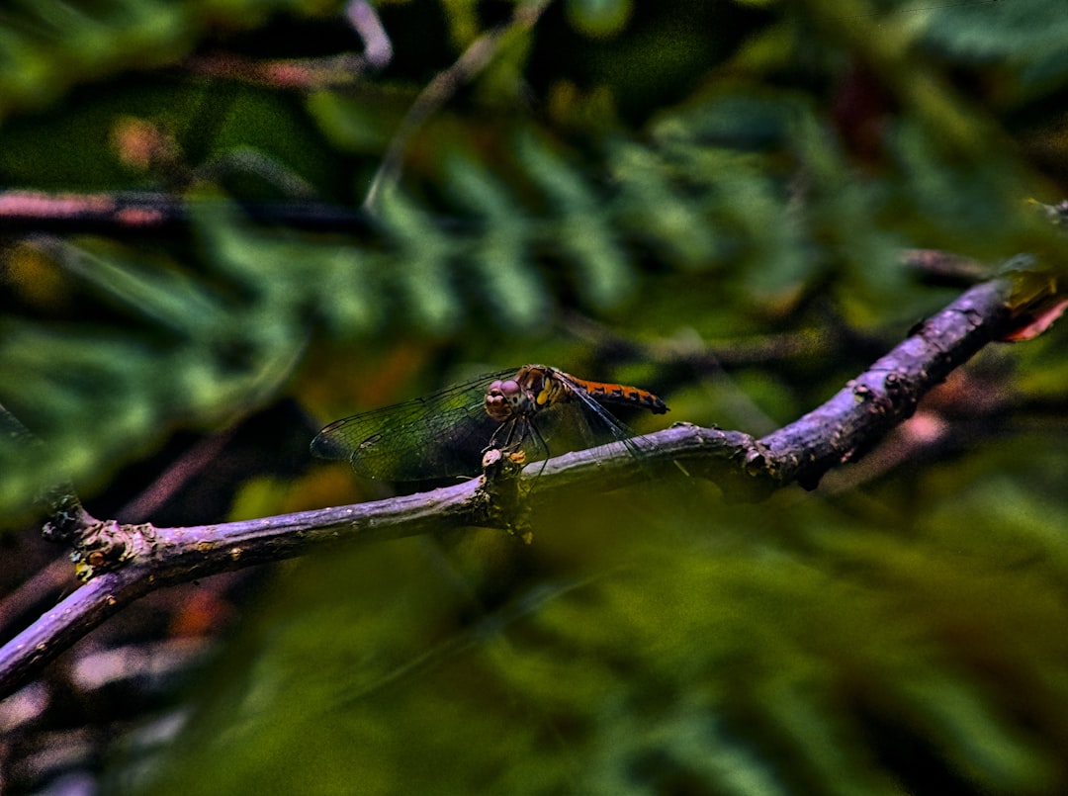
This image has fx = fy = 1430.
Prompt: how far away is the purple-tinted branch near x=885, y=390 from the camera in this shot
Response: 7.6 in

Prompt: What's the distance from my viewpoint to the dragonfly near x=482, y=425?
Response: 8.1 in

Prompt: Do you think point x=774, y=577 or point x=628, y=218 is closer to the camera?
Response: Point x=774, y=577

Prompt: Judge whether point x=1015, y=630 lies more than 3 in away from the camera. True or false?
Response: True

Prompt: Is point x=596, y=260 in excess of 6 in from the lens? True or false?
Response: True

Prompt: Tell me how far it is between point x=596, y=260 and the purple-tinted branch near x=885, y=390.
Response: 3.2 in

